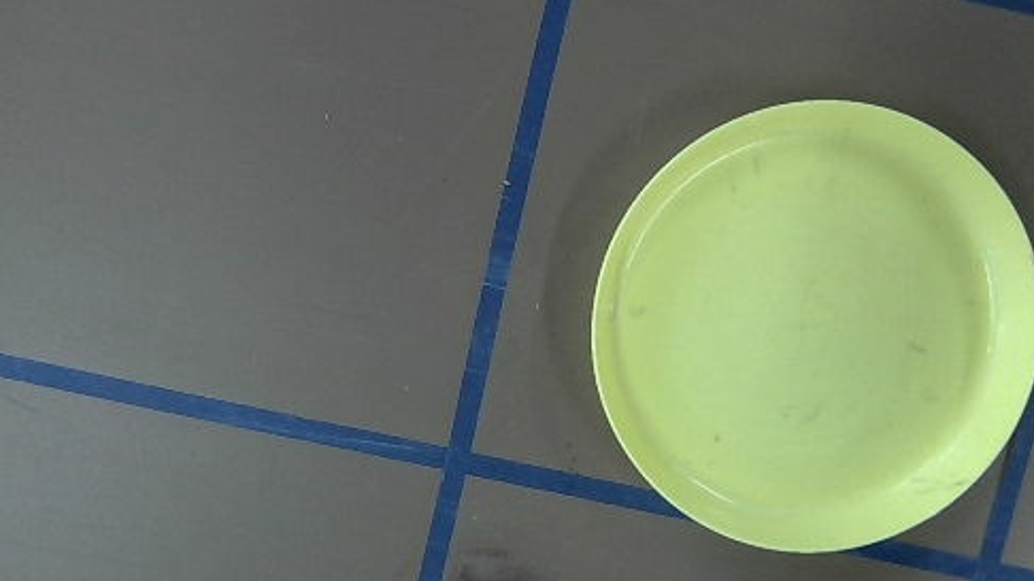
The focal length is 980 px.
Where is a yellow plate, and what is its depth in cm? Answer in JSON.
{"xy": [815, 309], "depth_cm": 41.2}
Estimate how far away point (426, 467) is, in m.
0.420
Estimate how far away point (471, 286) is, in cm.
41.2
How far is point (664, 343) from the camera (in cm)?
41.1
